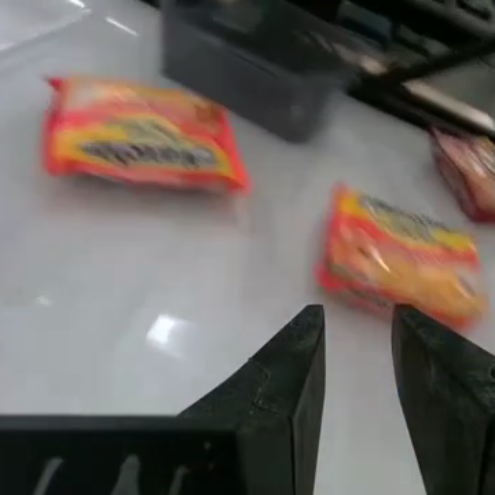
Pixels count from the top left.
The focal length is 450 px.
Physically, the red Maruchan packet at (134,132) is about 0.138 meters in length.
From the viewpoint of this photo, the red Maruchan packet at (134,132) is 0.314 meters away.
